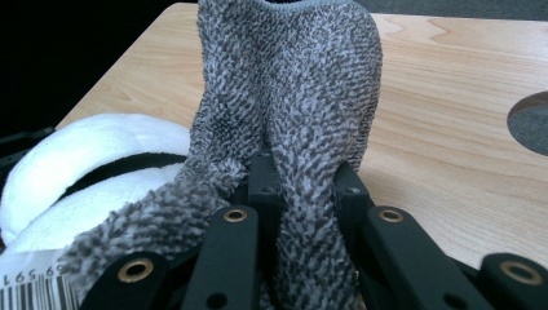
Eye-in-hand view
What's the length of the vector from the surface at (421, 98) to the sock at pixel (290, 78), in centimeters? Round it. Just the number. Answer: 17
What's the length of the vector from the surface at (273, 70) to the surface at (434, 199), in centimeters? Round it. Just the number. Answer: 14
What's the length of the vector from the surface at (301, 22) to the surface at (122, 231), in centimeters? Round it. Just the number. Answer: 8
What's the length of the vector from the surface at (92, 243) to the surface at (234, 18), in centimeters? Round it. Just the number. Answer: 8
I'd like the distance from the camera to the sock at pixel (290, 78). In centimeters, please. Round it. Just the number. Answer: 9
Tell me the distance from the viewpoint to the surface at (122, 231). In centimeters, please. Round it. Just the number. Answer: 8
